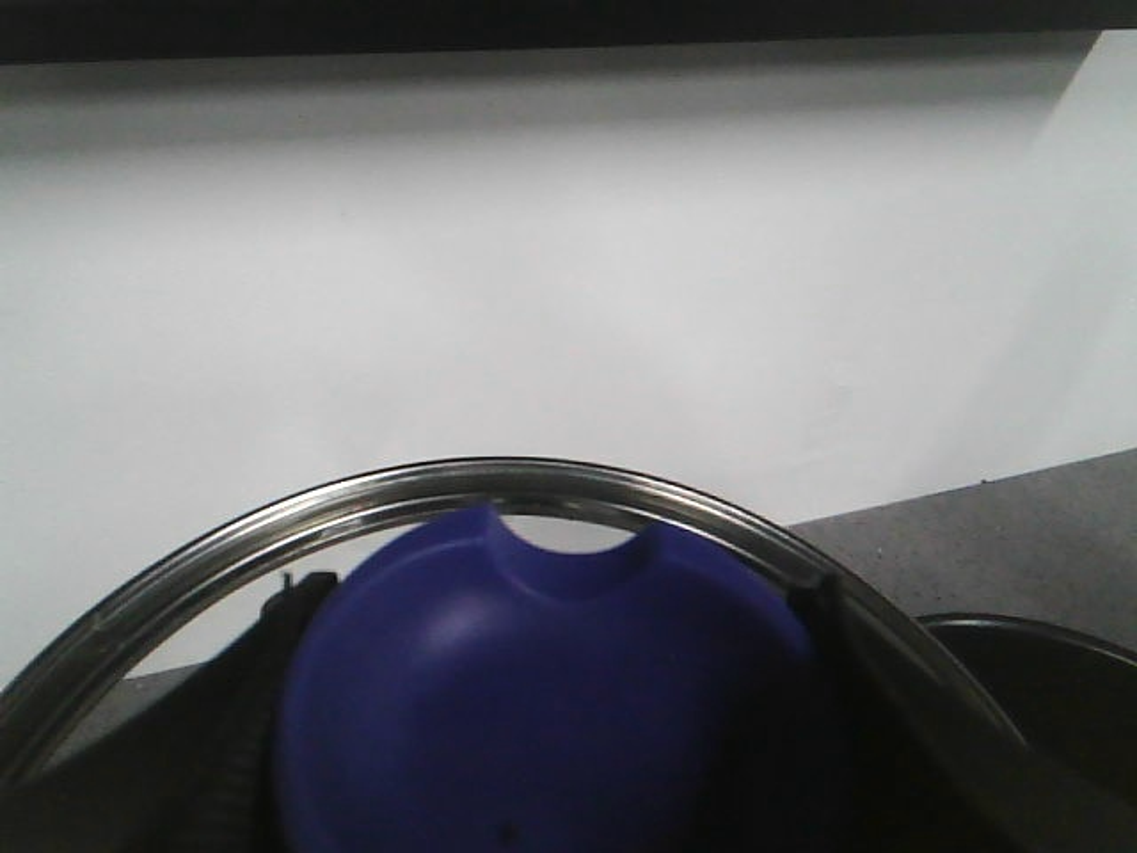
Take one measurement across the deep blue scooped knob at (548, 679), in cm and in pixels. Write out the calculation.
True size ≈ 5.6 cm
Opposite edges: (288, 679), (825, 679)
Size in the image = 825 - 288 = 537 px
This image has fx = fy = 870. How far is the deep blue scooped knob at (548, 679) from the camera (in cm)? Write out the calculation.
Distance from the camera = focal length * true size / size in the image = 870 * 5.6 / 537 = 9.1 cm
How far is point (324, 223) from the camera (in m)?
0.34
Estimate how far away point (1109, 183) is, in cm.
48.9
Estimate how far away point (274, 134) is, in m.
0.32
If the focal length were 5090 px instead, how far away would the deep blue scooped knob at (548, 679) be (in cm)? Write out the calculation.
Distance from the camera = focal length * true size / size in the image = 5090 * 5.6 / 537 = 53.1 cm
